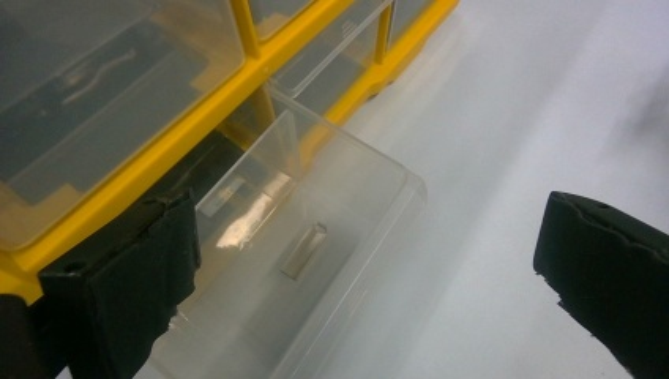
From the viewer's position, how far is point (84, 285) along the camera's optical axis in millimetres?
54

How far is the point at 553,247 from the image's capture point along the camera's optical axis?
8.2 cm

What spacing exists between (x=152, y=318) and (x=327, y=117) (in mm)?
209

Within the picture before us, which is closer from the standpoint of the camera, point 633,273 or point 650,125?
point 633,273

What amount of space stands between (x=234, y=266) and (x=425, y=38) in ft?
0.831

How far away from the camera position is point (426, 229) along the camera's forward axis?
0.804ft

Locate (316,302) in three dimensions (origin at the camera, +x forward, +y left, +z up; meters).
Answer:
(0.223, 0.012, -0.073)

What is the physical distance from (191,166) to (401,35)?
202 mm

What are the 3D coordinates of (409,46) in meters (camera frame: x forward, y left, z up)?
(0.293, -0.064, 0.123)

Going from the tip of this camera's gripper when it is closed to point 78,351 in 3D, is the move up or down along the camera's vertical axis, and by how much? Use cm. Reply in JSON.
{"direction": "down", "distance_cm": 2.0}

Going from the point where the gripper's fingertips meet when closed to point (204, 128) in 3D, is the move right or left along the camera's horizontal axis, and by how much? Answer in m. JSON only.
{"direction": "left", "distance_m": 0.066}

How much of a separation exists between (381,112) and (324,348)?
0.188 meters

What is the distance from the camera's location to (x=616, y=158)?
0.889 ft

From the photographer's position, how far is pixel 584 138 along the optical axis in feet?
0.917

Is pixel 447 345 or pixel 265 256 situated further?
pixel 265 256

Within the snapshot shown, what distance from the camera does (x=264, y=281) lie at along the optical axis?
0.750ft

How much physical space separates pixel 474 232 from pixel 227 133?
18.9cm

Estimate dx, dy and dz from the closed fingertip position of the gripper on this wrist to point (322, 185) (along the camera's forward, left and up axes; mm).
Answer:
(146, 19, 11)

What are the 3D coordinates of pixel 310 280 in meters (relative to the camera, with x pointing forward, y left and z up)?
(0.229, 0.016, -0.060)

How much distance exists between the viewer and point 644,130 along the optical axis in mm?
283

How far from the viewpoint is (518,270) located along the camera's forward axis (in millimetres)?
232

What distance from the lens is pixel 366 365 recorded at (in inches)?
8.15

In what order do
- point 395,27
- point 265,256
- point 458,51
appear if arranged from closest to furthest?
point 265,256 < point 395,27 < point 458,51

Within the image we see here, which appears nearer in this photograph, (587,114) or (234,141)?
(234,141)

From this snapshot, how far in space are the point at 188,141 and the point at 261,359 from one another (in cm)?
14.1

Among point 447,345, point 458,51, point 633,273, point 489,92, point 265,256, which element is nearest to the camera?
point 633,273

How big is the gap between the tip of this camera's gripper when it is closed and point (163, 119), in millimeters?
90
